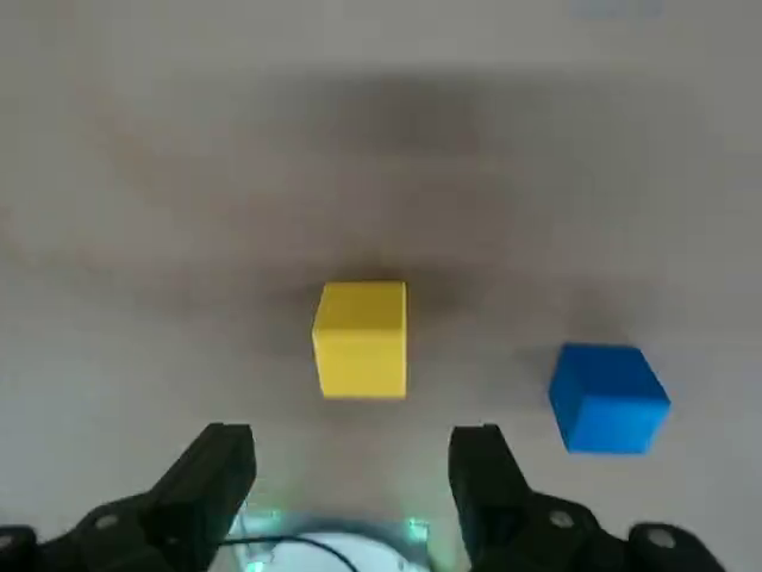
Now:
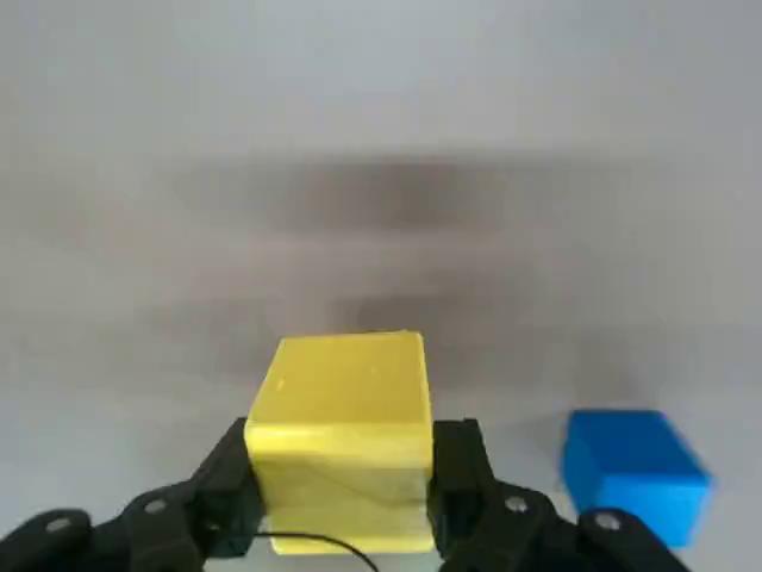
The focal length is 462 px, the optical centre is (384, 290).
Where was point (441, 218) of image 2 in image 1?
[466, 175]
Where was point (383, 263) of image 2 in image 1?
[412, 212]
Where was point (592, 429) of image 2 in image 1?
[579, 361]
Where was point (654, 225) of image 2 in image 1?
[653, 190]
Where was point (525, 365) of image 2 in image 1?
[528, 305]
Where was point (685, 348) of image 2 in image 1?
[666, 297]
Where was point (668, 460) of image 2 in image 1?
[639, 388]
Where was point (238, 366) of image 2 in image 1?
[278, 295]
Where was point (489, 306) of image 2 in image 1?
[502, 254]
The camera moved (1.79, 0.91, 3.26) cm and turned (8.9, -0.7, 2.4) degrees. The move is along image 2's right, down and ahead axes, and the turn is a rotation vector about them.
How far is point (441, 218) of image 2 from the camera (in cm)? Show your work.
Same point in image 1: (466, 175)
Lens distortion: small
Corrected for the turn = (466, 175) rotated by (-8.9, 0.7, -2.4) degrees = (466, 245)
Parallax in y = 245 − 218 = 27 px
Pixels from centre = 245 − 290 = -45 px
Depth = (focal length × move down − pixels from centre × move ahead) / parallax = (462 × 0.91 − (-45) × 3.26) / 27 = (420.42 − (-146.7)) / 27 = 567.12 / 27 = 21.0 cm
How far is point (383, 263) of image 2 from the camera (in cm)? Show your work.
Same point in image 1: (412, 212)
Lens distortion: small
Corrected for the turn = (412, 212) rotated by (-8.9, 0.7, -2.4) degrees = (415, 283)
Parallax in x = 415 − 383 = 32 px
Pixels from centre = 415 − 384 = 31 px
Depth = (focal length × move right − pixels from centre × move ahead) / parallax = (462 × 1.79 − 31 × 3.26) / 32 = (826.98 − 101.06) / 32 = 725.92 / 32 = 22.7 cm
